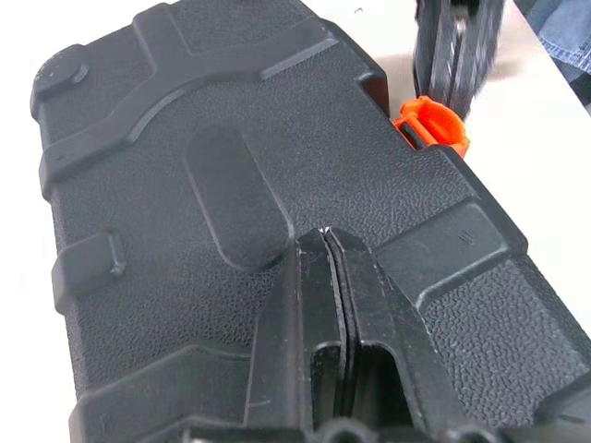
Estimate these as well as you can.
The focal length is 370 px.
Depth estimate for pixel (547, 57), please. Answer in mm. Leave out the unit. -> 188
How far from the camera would you say pixel (90, 94) is (mm)? Leave out the unit. -> 145
the depth at pixel (52, 158) (mm)? Leave out the unit. -> 132
Need to know the nearer one: pixel (229, 345) or pixel (317, 125). -> pixel (229, 345)
Need the camera-distance difference: pixel (123, 209) minus pixel (512, 286). Answer in mm. Leave out the unit. -> 28
Checking: how far is pixel (547, 57) from pixel (229, 345) (mm)? Leave out the unit. -> 212
Pixel (90, 94) and pixel (123, 209): distance (mm)? Leave out the unit. -> 61
